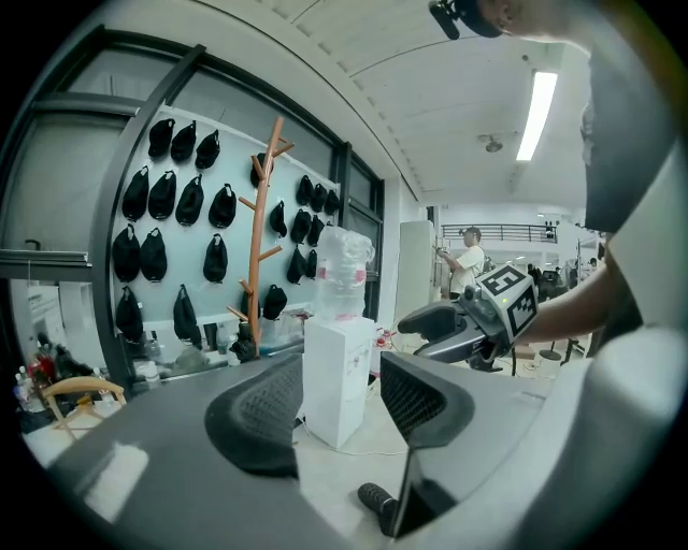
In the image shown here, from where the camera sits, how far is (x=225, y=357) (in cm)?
93.4

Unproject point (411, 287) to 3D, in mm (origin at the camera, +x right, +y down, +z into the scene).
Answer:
(887, 174, 2048)

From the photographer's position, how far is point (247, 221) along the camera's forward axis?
3.114 feet

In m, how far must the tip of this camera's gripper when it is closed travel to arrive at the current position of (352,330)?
0.661

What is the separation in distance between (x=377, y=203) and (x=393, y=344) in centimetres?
199.7

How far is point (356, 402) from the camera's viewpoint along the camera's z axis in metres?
0.797

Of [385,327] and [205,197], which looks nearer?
[205,197]

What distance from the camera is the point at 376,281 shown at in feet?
7.403

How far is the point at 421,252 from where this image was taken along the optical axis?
2000mm

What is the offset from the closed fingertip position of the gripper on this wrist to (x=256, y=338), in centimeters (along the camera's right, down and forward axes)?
(-31.5, 17.5, 39.8)

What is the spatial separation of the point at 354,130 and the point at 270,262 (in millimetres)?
1653

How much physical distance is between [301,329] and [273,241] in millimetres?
977

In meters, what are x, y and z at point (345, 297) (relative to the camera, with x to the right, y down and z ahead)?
(0.008, 0.111, 0.781)

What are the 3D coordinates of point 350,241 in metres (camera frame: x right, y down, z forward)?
(0.035, -0.163, 0.785)

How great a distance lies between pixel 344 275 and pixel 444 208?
25.248 feet

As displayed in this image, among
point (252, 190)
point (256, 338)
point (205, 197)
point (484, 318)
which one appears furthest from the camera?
point (252, 190)

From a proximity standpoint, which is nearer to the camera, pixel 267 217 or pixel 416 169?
pixel 267 217

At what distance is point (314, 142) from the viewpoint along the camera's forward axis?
1385 mm

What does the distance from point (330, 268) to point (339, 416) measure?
31.05 inches

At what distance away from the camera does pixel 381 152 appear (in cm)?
176.7

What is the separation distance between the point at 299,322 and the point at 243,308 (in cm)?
76.4

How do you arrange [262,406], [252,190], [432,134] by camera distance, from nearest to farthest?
[262,406] < [252,190] < [432,134]

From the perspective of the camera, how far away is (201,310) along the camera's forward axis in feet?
2.470

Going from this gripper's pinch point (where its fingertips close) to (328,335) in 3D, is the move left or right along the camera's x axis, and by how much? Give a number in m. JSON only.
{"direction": "left", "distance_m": 0.082}

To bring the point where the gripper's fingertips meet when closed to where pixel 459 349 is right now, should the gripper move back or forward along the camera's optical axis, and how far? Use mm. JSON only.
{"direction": "forward", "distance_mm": 58}

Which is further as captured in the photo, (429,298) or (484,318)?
(429,298)

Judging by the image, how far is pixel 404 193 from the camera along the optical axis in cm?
241.0
